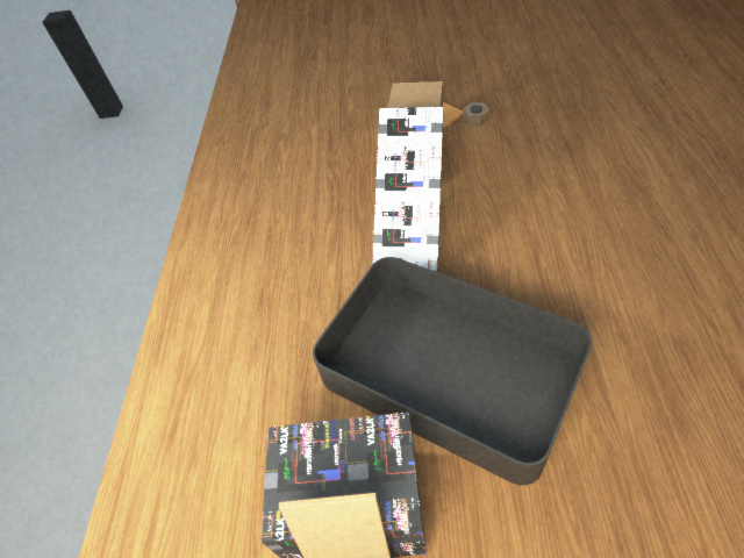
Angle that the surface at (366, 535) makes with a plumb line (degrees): 11
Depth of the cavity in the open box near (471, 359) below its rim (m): 0.05
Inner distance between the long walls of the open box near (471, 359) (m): 0.14
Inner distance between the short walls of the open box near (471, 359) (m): 0.22
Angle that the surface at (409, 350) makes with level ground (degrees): 0
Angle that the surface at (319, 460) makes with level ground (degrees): 0
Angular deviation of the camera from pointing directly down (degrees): 39
